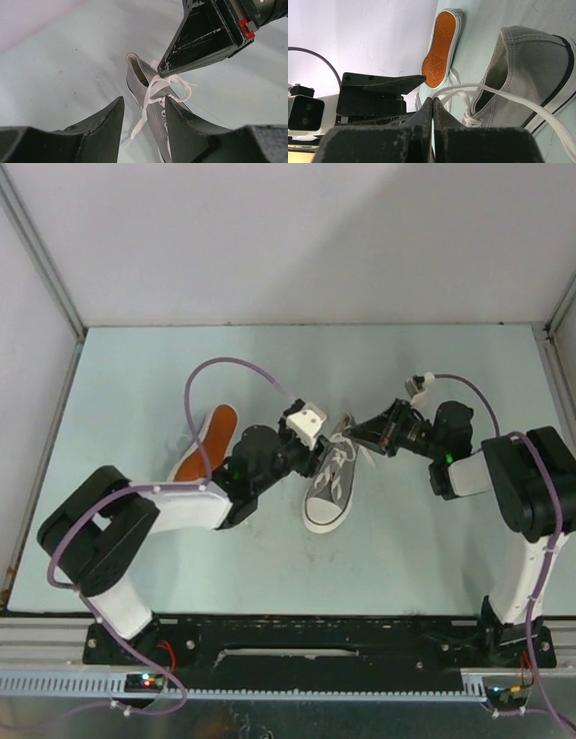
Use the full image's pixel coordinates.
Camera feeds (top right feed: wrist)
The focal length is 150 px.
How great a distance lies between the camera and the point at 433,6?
71.0 cm

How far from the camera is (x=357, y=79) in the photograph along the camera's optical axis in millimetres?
208

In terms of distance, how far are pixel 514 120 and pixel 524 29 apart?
91 mm

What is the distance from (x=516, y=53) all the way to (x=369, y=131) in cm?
13.0

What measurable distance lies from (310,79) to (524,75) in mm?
926

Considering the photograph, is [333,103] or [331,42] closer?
[333,103]

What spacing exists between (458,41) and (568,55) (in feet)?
0.964

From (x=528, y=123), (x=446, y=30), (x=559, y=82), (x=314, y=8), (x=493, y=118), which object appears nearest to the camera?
(x=559, y=82)

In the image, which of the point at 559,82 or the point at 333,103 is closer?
the point at 559,82

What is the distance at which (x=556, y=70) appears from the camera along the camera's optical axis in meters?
0.118

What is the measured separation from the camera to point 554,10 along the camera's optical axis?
0.518 ft

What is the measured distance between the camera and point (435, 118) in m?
0.090

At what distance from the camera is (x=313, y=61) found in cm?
70.1

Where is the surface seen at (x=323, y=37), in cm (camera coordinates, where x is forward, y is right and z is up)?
(67.0, -50.7, 20.4)

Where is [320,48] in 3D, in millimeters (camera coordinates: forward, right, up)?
(684, -534, 156)

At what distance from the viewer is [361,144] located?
3.1cm

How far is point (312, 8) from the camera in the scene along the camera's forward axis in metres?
0.619
